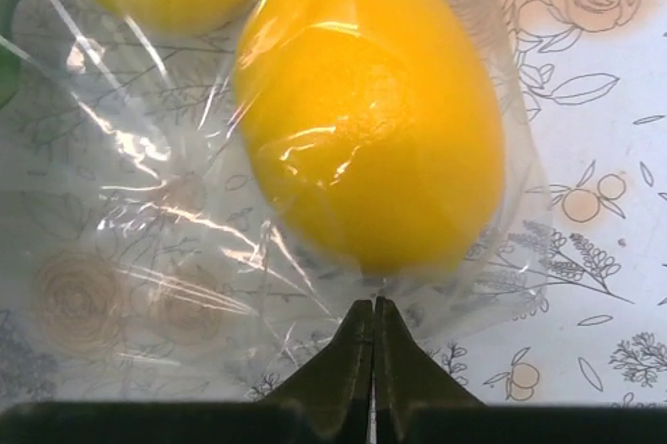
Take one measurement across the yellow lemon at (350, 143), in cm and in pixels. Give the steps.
Physical span ≈ 6.5 cm
Opposite edges: (290, 226), (450, 10)
Span in pixels = √((450 − 290)² + (226 − 10)²) = 269 px
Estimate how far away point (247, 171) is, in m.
0.181
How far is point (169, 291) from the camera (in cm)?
19.0
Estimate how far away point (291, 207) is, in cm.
12.3
